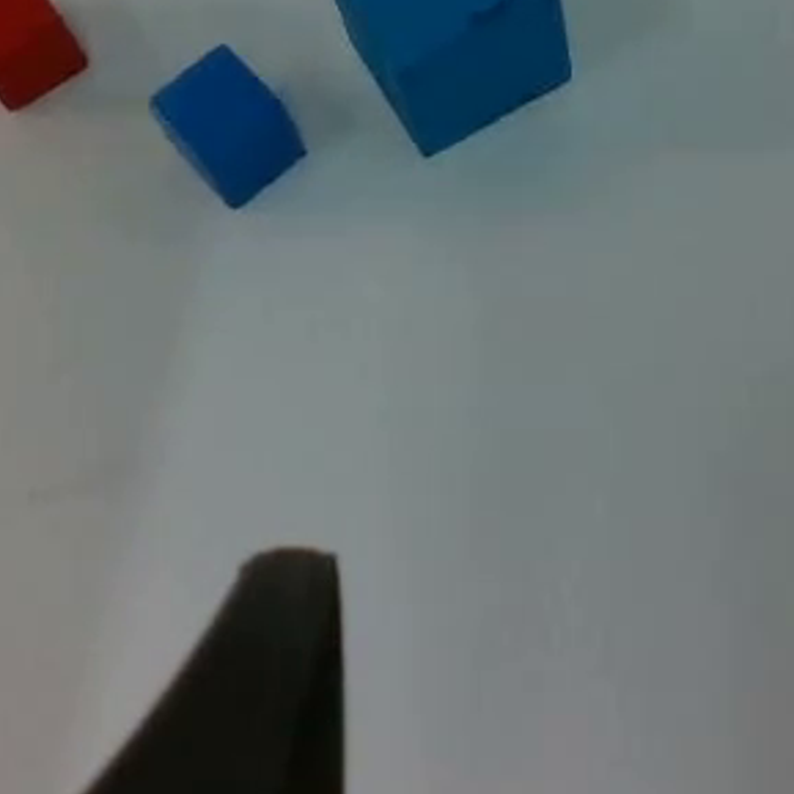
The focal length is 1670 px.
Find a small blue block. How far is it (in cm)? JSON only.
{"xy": [226, 122], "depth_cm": 45.9}
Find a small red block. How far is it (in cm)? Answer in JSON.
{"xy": [1, 15], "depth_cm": 48.9}
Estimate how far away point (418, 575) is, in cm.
42.0
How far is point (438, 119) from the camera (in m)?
0.460
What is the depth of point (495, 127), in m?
0.477
